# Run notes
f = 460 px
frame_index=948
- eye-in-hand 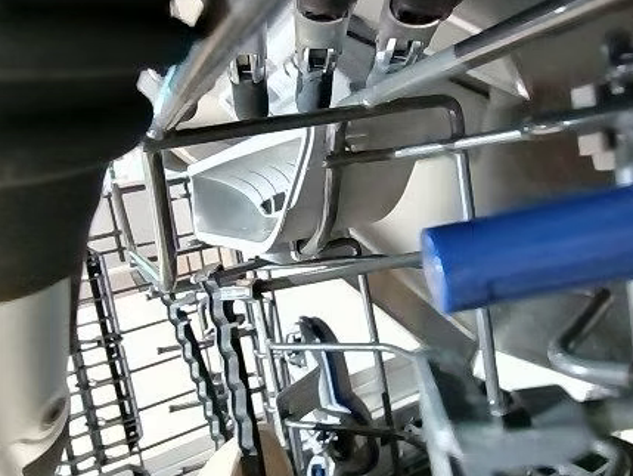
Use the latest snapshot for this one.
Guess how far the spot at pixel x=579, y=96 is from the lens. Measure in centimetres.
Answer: 11.5
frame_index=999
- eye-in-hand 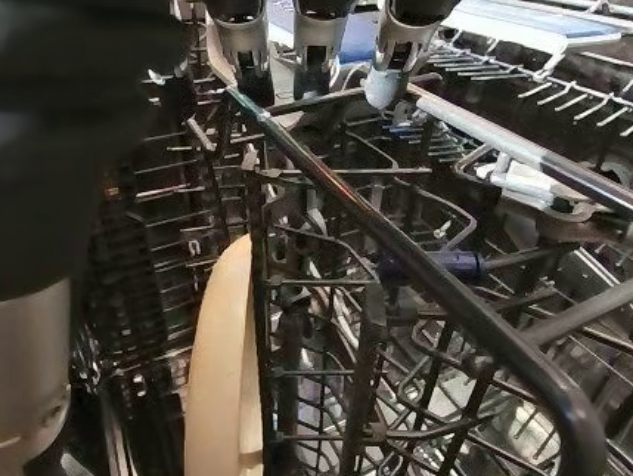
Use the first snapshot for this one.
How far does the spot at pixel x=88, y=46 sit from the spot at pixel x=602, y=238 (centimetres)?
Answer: 10.3
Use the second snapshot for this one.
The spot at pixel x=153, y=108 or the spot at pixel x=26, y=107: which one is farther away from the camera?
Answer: spot at pixel x=153, y=108
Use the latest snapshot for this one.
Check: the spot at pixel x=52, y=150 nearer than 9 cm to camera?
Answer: Yes
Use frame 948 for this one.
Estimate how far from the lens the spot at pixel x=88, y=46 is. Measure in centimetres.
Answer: 5.3
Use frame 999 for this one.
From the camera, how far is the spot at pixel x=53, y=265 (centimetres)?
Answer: 6.3
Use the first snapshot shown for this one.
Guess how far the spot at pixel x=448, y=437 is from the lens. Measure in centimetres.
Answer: 11.6
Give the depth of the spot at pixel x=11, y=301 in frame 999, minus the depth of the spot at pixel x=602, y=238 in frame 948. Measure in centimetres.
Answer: -4.4
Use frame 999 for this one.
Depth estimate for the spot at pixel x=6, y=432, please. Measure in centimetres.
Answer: 7.2
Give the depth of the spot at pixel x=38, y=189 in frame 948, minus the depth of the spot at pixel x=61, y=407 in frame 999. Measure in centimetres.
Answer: -2.1
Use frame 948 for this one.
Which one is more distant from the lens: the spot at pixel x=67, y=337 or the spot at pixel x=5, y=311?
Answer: spot at pixel x=67, y=337
